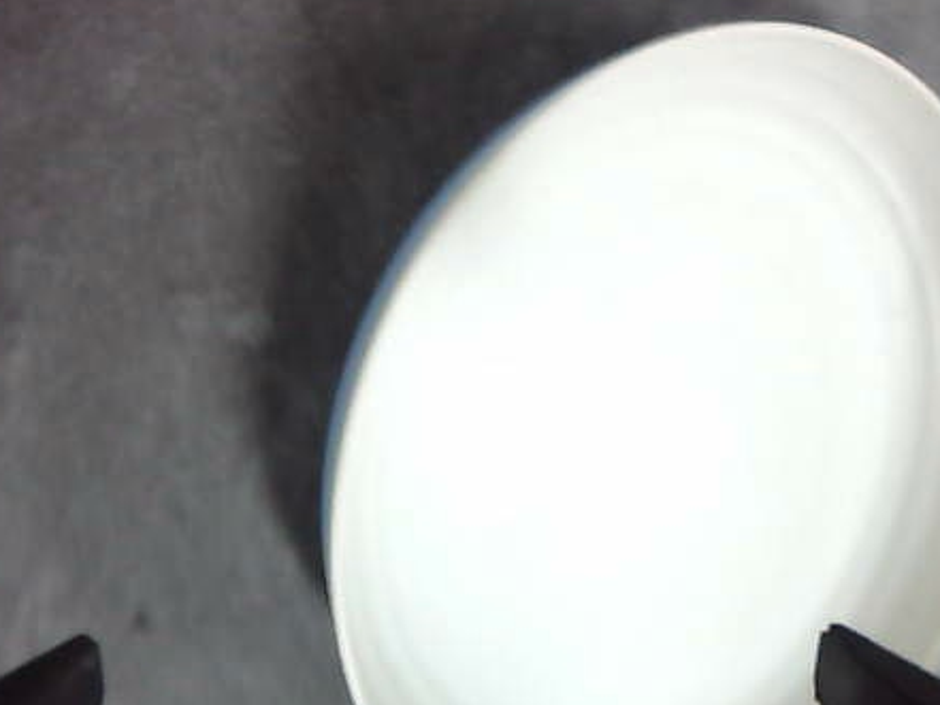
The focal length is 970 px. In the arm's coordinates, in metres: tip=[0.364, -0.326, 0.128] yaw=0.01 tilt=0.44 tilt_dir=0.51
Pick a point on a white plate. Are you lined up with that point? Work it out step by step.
White plate: pixel (687, 382)
Going straight down, the gripper lands at: (296, 494)
Error right in the image: about 0.097 m
Error up in the image: about 0.021 m
Image right, in the arm's axes = (cos(yaw), sin(yaw)) = (cos(0.01), sin(0.01)) = (1.000, 0.010)
Image up, in the arm's axes = (-sin(yaw), cos(yaw)) = (-0.010, 1.000)
Move = error right * image right + error up * image up = 0.097 * (1.000, 0.010) + 0.021 * (-0.010, 1.000) = (0.097, 0.022) m
New position = tip + move = (0.364, -0.326) + (0.097, 0.022) = (0.461, -0.304) m
Distance to move = sqrt(0.097^2 + 0.022^2) = 0.099 m
Lined up (within 0.02 m)? 0.099 >= 0.02, so no
